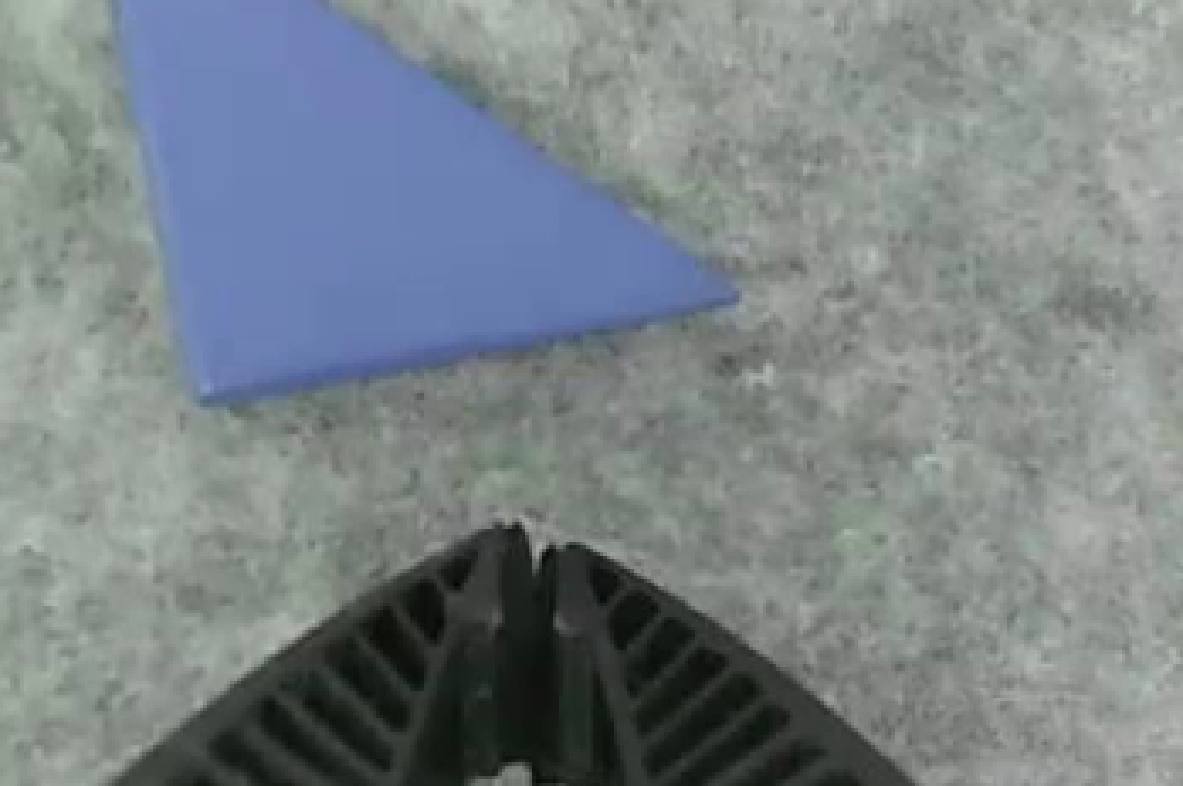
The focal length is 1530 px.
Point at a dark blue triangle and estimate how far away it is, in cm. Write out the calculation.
Location: (327, 188)
Opposite edges: (194, 388), (417, 65)
Size in pixels = √((417 − 194)² + (388 − 65)²) = 393 px
True size ≈ 3.3 cm
Distance from the camera = focal length × true size ÷ size in pixels = 1530 × 3.3 ÷ 393 = 12.8 cm
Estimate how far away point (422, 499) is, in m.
0.137
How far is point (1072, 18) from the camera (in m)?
0.151
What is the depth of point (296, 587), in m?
0.134
